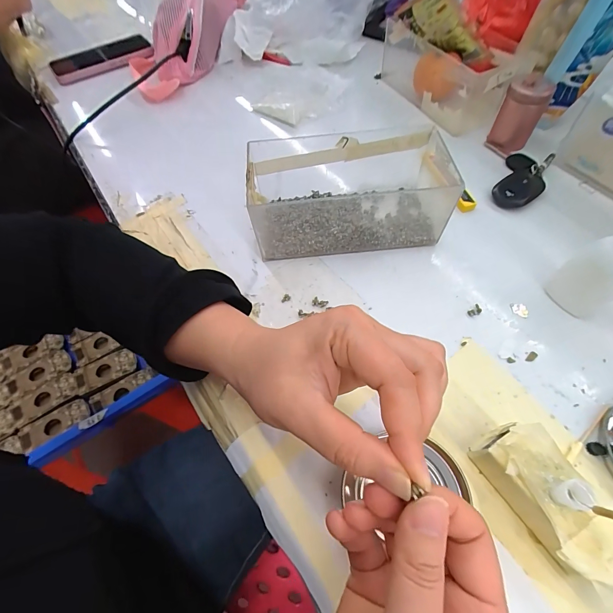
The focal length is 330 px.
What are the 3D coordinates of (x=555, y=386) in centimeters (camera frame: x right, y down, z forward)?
(19.0, 6.1, 25.2)

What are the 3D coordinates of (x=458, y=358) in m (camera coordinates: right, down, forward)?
(0.123, 0.042, 0.266)

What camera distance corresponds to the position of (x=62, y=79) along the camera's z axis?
0.533 metres

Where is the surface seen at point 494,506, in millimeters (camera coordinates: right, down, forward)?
(121, 129, 213)

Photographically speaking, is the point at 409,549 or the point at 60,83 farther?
the point at 60,83

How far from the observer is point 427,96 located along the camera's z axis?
425 millimetres

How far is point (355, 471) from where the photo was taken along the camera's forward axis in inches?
5.59

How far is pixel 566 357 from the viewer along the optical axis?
26.4 cm

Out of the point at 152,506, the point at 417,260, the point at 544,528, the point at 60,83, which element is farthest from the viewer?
the point at 60,83

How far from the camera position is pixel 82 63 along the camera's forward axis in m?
0.549

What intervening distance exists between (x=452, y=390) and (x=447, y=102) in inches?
14.09

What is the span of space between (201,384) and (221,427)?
1.43 inches

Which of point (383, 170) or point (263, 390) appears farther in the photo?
point (383, 170)

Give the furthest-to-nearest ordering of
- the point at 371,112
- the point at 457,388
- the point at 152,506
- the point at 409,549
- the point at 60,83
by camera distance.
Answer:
1. the point at 60,83
2. the point at 371,112
3. the point at 152,506
4. the point at 457,388
5. the point at 409,549

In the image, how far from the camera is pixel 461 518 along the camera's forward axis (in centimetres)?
14.3

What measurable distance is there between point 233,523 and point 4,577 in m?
0.252

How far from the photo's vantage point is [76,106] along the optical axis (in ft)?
1.656

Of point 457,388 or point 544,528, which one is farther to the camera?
point 457,388

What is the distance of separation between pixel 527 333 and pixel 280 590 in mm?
443

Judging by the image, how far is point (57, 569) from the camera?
0.170m

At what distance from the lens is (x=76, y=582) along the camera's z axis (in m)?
0.176

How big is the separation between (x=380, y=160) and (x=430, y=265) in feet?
0.393

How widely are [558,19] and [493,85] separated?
82mm
